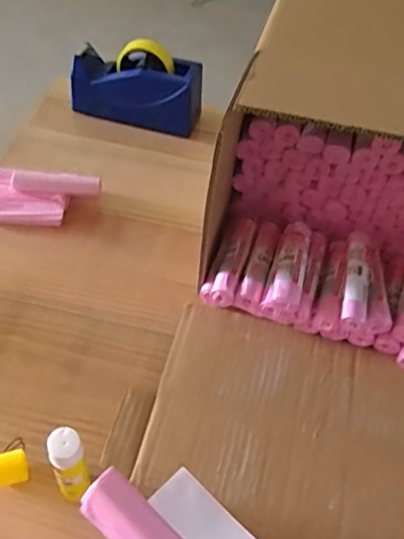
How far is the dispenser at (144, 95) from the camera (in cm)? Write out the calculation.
Endpoints: (70, 72), (201, 102)
Physical span: about 20.8 cm
Apparent span = sqrt((201 - 70)^2 + (102 - 72)^2) = 134 px
Focal length: about 580 px
Depth = focal length * physical span / apparent span = 580 * 20.8 / 134 = 90.0 cm
